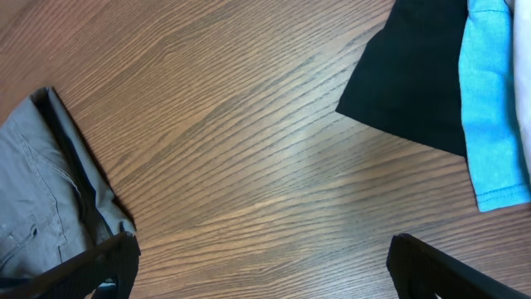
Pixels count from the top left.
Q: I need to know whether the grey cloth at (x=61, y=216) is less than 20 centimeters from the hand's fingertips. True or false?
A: False
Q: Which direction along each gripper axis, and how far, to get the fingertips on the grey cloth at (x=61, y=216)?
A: 31.1 centimeters left, 19.3 centimeters down, 25.5 centimeters forward
